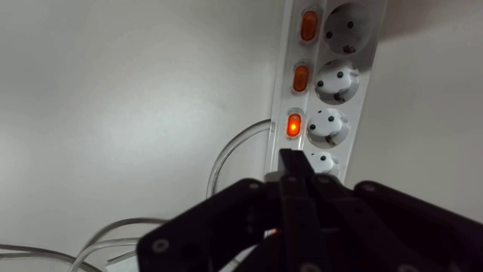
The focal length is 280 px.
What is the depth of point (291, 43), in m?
0.23
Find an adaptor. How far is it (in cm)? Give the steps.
Pixel: (317, 107)
Endpoints: (276, 78), (366, 90)
Size in the image = √((366 - 276)² + (90 - 78)²) = 91 px
Actual size ≈ 7.9 cm
Distance = focal length · actual size / size in the image = 280 · 7.9 / 91 = 24.3 cm
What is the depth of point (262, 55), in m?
0.27
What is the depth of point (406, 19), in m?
0.26
